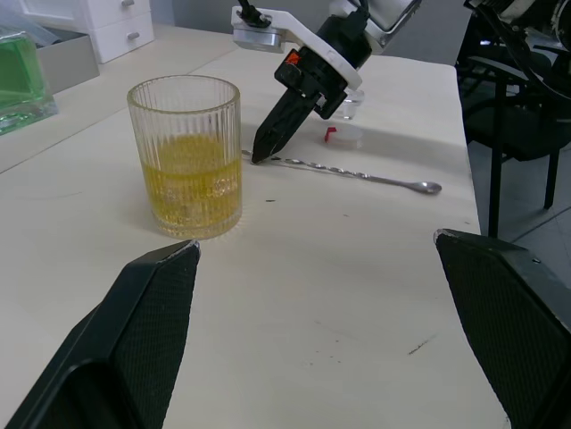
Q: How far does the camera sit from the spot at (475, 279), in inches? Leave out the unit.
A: 3.2
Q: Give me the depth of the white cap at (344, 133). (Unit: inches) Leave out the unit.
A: 15.0
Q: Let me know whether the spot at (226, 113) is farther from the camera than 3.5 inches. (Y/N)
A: Y.
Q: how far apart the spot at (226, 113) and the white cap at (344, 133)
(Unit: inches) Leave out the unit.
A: 7.7
